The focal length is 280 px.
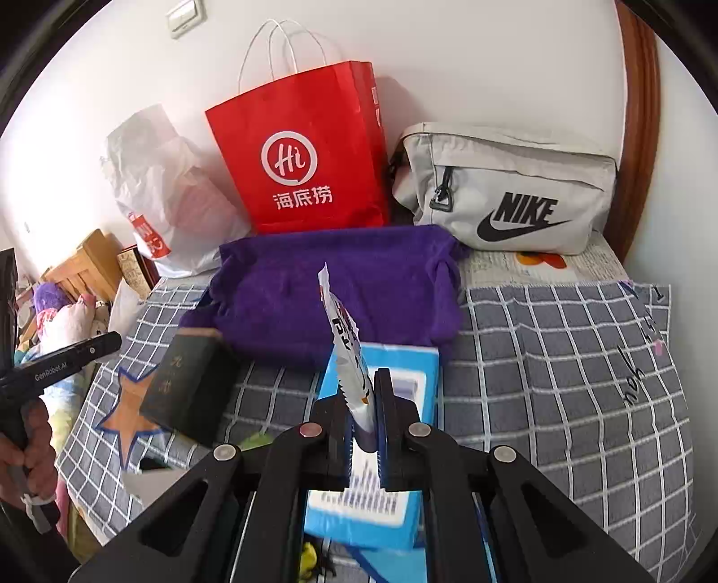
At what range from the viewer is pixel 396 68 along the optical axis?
311 millimetres

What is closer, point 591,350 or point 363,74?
point 591,350

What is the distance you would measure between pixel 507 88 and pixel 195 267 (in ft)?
2.022

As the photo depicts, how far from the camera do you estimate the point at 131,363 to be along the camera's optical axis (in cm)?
33.3

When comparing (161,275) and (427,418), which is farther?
(161,275)

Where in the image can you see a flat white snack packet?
(348,359)

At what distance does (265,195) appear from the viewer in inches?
15.30

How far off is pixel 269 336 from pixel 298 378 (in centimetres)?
6.8

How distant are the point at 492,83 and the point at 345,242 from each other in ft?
1.193

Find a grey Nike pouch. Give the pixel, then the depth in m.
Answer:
(512, 193), 0.300 m

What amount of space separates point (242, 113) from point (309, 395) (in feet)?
1.228

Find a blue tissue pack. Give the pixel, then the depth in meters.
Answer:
[366, 506], 0.143 meters

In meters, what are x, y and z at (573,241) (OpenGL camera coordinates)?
(0.311, 0.095, -0.318)

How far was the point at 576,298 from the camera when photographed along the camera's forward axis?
284 mm

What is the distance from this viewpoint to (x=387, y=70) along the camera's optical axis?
1.034ft

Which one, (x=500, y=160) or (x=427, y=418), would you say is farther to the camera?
(x=500, y=160)

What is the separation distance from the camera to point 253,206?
41.1cm

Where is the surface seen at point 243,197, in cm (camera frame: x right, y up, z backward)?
(-19.8, 17.6, -39.8)

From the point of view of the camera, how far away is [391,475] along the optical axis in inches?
2.39

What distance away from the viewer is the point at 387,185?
395 mm
